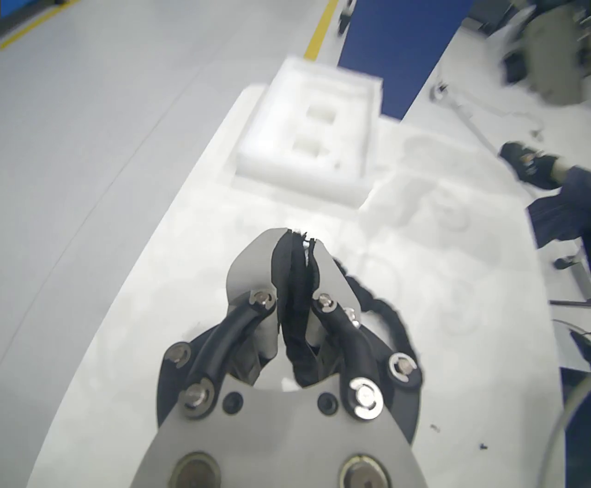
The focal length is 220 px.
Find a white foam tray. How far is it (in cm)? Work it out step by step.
Location: (301, 182)
Endpoints: (258, 113), (373, 146)
Size in pixels = √((373 − 258)² + (146 − 113)²) = 120 px
Real size ≈ 19.3 cm
Distance from the camera = focal length × real size / size in pixels = 220 × 19.3 / 120 = 35.4 cm
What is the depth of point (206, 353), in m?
0.07
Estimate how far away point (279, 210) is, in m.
0.33
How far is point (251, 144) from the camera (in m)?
0.32
